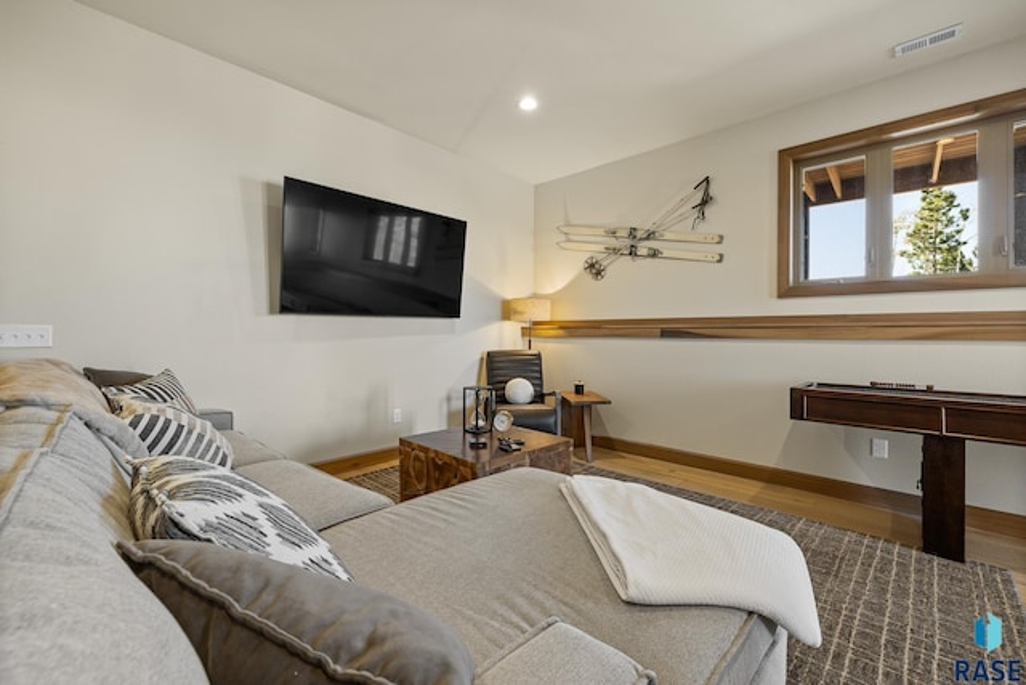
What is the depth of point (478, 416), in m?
2.719
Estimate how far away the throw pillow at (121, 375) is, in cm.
215.2
